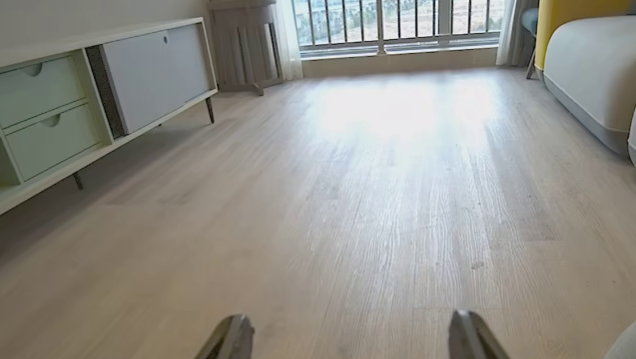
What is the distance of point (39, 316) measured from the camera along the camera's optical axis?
112.1 centimetres

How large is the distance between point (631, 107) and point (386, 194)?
778mm

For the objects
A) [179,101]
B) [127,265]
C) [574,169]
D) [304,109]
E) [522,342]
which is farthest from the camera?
[304,109]

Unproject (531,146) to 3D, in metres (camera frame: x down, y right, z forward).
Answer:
(-0.119, 0.780, 1.798)

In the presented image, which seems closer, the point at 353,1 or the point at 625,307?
the point at 625,307

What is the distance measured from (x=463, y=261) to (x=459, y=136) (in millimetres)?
976

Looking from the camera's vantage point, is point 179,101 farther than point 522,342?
Yes

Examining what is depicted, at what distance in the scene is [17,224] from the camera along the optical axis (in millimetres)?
1674

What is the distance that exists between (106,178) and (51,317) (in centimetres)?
100.5

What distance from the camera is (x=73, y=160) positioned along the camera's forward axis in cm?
164.2

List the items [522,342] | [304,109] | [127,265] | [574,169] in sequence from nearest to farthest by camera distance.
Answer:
[522,342], [127,265], [574,169], [304,109]

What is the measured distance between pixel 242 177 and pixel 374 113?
3.023ft

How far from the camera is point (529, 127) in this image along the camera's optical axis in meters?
2.009

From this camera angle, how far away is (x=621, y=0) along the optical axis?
238.5 cm

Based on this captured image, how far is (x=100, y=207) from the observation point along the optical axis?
173.1cm

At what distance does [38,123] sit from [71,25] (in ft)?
2.695

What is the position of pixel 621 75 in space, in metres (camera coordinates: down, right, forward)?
(-0.318, 0.928, 1.510)

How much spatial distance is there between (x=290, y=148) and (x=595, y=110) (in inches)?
45.39

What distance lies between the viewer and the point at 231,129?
2531mm

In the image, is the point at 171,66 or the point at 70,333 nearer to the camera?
the point at 70,333

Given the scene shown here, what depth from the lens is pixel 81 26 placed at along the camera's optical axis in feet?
7.329

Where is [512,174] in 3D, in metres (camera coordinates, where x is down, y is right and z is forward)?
(-0.015, 0.620, 1.563)

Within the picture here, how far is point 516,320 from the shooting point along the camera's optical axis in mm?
894
